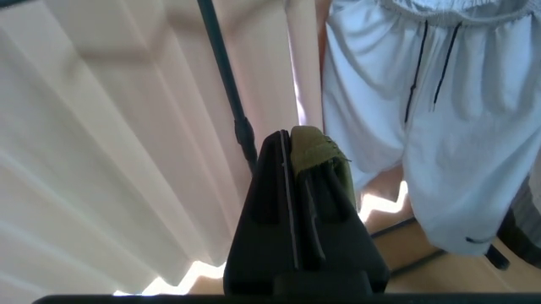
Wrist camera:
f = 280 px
Q1. How far is the point at (x=85, y=63) to the point at (x=51, y=110)? Measure in m. Tell me briefly.
A1. I get 0.162 meters.

Q2. What's the depth to the point at (x=355, y=24)? Measure in m. Tell me briefly.
A2. 0.568 meters, roughly.

Q3. Find the distance between the point at (x=82, y=203) and the camera. Measure in m. Tell me briefly.
A3. 0.727 meters, roughly.

Q4. Give the depth of the point at (x=99, y=189) relative to the camera. Measure in m. Tell me briefly.
A4. 0.734 meters, roughly.

Q5. I want to know how far the point at (x=215, y=200) is from the point at (x=234, y=34). Measure in m. Tell me briefly.
A5. Estimated: 0.538 meters.

Q6. How much is the distance from the point at (x=99, y=189) to the point at (x=355, y=24)? Measure in m. Tell me briefly.
A6. ~0.752 meters

Q7. is the point at (x=85, y=63) more distant from the lens than the point at (x=234, y=34)
A7. no

